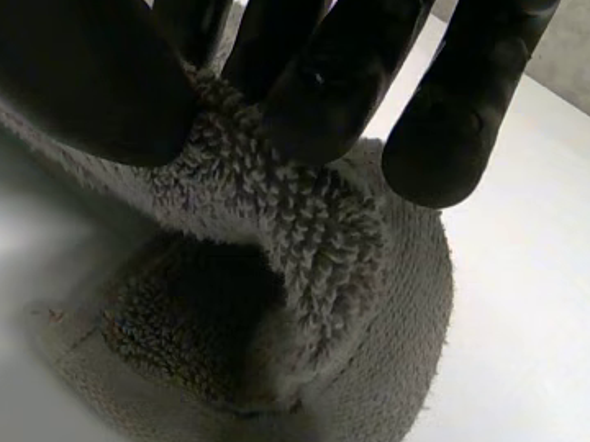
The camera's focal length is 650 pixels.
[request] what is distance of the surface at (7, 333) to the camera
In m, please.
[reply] 0.133 m
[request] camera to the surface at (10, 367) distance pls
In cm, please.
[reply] 12.8 cm
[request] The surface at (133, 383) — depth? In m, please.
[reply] 0.138 m
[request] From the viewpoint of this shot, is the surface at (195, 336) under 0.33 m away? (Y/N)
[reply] Y
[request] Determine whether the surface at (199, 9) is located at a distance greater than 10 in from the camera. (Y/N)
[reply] N
